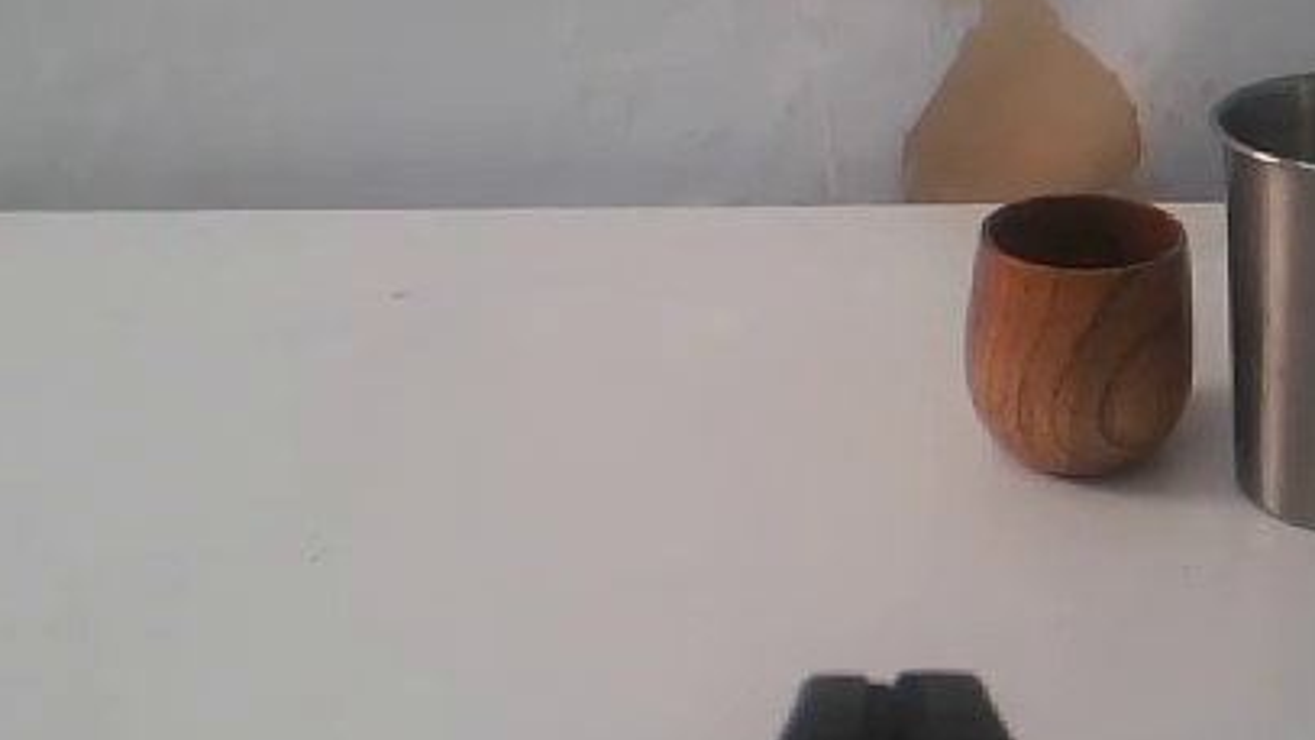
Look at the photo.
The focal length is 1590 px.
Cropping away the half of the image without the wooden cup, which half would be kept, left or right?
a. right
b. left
a. right
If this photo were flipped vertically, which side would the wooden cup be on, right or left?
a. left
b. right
b. right
